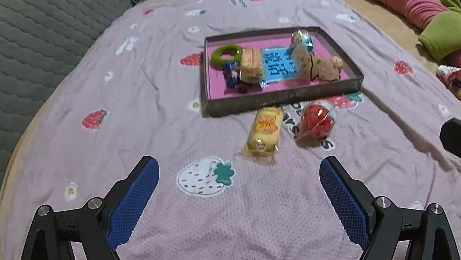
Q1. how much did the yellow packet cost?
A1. can't tell from the photo

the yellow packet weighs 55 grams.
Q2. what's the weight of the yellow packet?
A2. the yellow packet weighs 55 grams.

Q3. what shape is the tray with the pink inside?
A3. rectangular

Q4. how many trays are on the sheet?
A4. one

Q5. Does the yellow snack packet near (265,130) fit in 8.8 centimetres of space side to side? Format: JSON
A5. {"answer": true}

